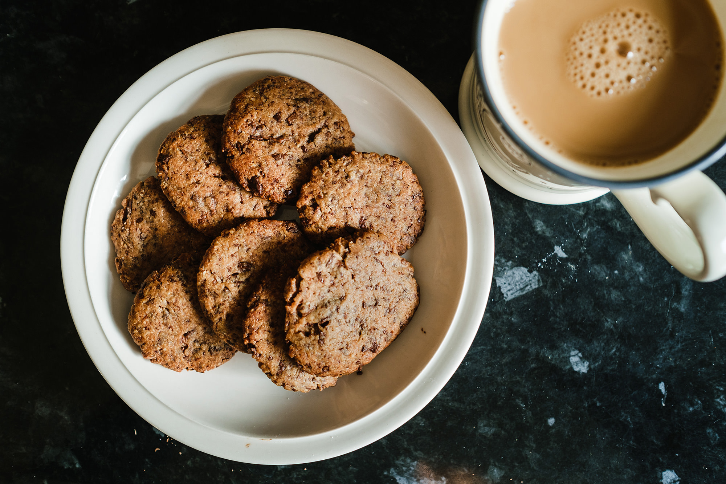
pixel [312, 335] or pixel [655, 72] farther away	pixel [312, 335]
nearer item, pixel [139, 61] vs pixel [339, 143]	pixel [339, 143]
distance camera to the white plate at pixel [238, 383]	24.9 cm
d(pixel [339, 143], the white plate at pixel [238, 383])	11.9 cm
